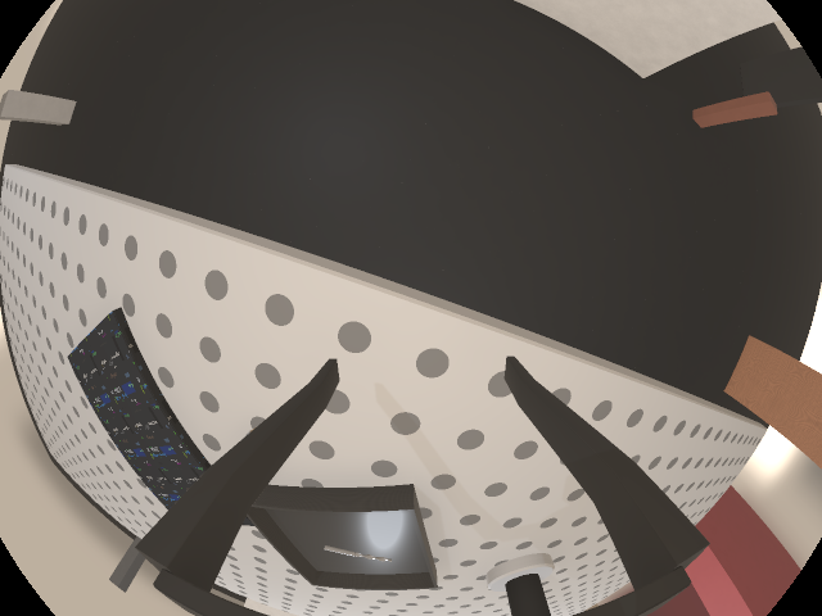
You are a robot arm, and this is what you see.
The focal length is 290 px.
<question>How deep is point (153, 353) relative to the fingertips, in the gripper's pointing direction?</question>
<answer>Roughly 1.9 centimetres.</answer>
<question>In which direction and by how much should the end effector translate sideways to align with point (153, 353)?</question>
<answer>Roughly 21.4 centimetres to the left.</answer>
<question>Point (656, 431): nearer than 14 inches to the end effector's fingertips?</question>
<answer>Yes</answer>
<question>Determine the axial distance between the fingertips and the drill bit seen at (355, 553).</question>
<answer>Estimated 2.1 centimetres.</answer>
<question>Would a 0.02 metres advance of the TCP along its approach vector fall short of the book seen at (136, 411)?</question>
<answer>No</answer>
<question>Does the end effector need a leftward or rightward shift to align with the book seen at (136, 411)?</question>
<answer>The book seen at (136, 411)? left.</answer>
